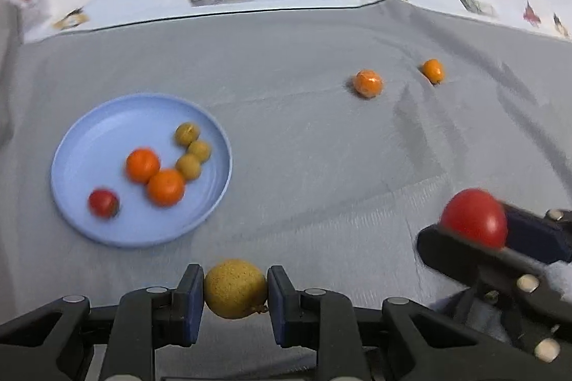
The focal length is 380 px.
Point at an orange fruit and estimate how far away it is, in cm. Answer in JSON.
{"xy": [167, 187], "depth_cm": 36.7}
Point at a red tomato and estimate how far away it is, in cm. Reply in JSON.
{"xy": [471, 212], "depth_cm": 12.8}
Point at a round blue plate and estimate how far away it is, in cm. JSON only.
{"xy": [90, 157], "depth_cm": 40.3}
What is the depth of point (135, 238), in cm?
35.8
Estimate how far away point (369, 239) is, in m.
0.375
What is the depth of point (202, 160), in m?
0.405
